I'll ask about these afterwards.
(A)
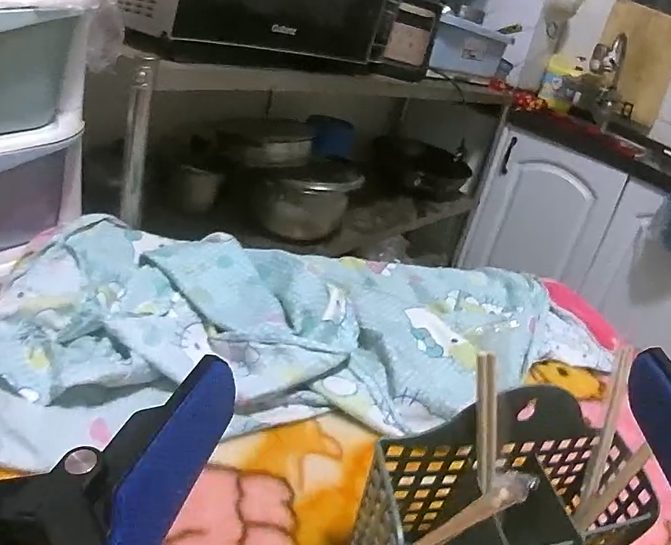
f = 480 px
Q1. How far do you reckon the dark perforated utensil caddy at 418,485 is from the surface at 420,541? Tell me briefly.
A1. Around 3.5 in, point to point.

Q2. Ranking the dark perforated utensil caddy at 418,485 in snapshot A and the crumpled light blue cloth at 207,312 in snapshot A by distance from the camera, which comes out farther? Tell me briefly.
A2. The crumpled light blue cloth is deeper.

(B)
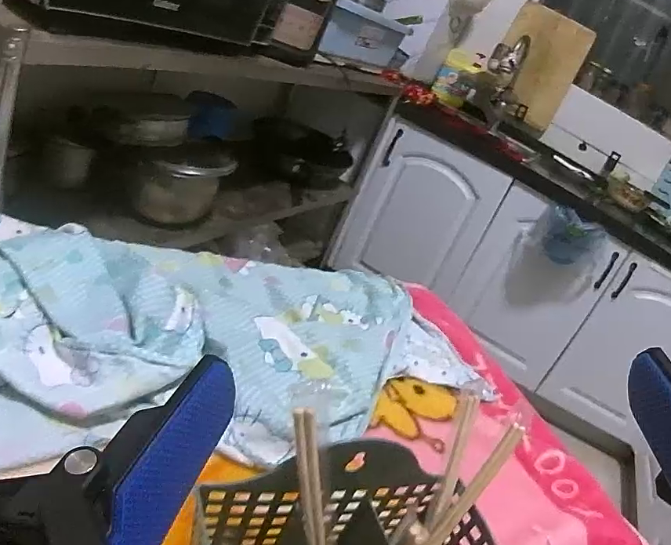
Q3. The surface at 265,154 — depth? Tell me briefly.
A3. It's roughly 53.5 in from the lens.

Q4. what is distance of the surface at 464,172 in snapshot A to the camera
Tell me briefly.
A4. About 55.0 in from the camera.

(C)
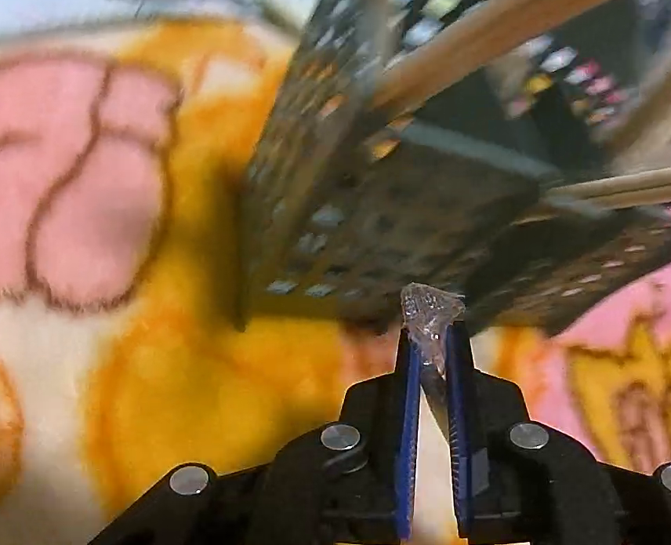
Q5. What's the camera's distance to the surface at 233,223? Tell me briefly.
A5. I'd say 8.1 in.

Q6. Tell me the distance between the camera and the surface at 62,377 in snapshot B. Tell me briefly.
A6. Somewhere near 13.9 in.

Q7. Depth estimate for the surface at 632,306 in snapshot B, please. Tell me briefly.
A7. Maybe 48.6 in.

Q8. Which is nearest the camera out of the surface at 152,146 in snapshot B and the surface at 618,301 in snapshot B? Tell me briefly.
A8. Closer: the surface at 152,146 in snapshot B

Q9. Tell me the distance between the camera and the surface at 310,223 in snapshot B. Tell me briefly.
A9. About 63.4 in.

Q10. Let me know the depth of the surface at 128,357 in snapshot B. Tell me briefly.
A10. The depth is 14.7 in.

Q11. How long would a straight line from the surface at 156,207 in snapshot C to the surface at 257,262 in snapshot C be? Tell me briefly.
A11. I'd say 2.3 in.

